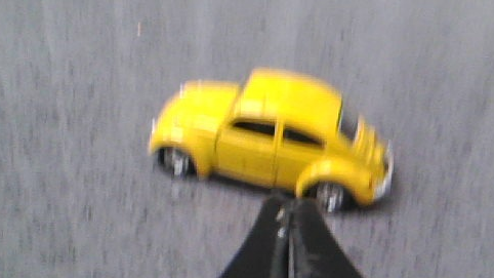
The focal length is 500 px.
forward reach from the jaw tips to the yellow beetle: 9.2 cm
